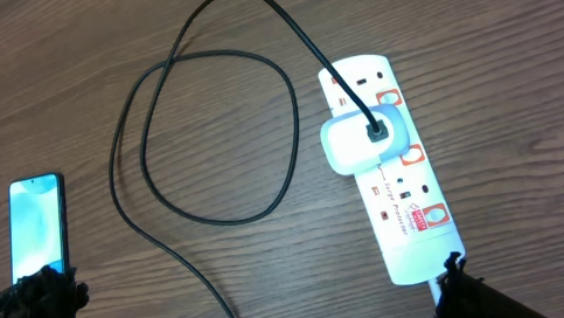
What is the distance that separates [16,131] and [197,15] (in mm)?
276

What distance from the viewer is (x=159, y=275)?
0.396 metres

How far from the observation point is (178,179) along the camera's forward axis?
406 millimetres

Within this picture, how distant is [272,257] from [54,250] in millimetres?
254

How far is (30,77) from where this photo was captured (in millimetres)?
466

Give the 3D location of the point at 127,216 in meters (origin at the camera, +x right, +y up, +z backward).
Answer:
(-0.171, -0.064, -0.411)

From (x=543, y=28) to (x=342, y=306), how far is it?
1.018ft

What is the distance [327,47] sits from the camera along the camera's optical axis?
1.277 ft

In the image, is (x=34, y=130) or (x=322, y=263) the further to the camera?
(x=34, y=130)

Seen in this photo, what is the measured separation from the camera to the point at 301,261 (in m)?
0.368

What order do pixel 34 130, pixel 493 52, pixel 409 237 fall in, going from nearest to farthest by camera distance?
1. pixel 409 237
2. pixel 493 52
3. pixel 34 130

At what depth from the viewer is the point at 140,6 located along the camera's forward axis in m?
0.443

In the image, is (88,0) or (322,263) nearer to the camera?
(322,263)

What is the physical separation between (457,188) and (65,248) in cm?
41.7

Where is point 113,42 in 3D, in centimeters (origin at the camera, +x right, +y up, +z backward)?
(-20.5, 14.1, -44.5)

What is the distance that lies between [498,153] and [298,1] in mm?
245

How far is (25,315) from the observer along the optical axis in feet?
0.234

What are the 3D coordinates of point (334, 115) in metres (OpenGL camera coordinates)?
(0.048, 0.040, -0.353)

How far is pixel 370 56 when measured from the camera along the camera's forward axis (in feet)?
1.159

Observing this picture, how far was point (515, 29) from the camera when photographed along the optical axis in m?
0.355

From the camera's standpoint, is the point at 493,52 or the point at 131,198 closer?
the point at 493,52

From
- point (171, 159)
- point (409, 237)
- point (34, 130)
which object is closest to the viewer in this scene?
point (409, 237)

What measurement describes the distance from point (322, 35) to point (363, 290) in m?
0.253
